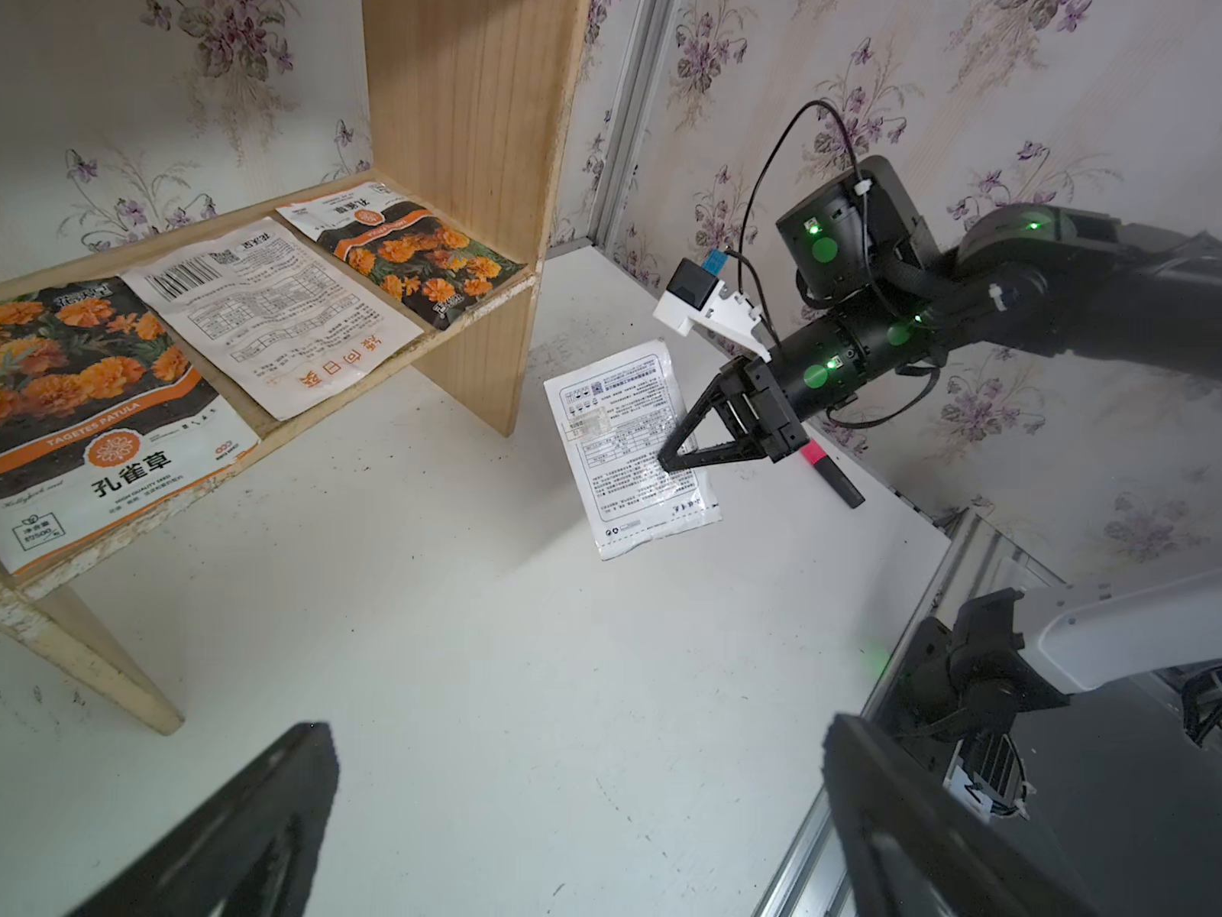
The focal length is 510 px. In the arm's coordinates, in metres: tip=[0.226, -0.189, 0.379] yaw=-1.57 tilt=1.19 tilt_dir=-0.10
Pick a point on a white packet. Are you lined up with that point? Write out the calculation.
White packet: pixel (619, 409)
Spot straight below the gripper: (460, 878)
Gap right in the image ≈ 0.073 m
Gap up in the image ≈ 0.268 m
Image right, in the arm's axes = (cos(yaw), sin(yaw)) = (cos(-1.57), sin(-1.57)) = (0.001, -1.000)
Image up, in the arm's axes = (-sin(yaw), cos(yaw)) = (1.000, 0.001)
Move = gap right × image right + gap up × image up = 0.073 × (0.001, -1.000) + 0.268 × (1.000, 0.001) = (0.268, -0.073) m
New position = tip + move = (0.226, -0.189) + (0.268, -0.073) = (0.494, -0.262) m
Distance to move = √(0.268² + (-0.073)²) = 0.278 m
Lined up (within 0.02 m)? 0.278 ≥ 0.02, so no
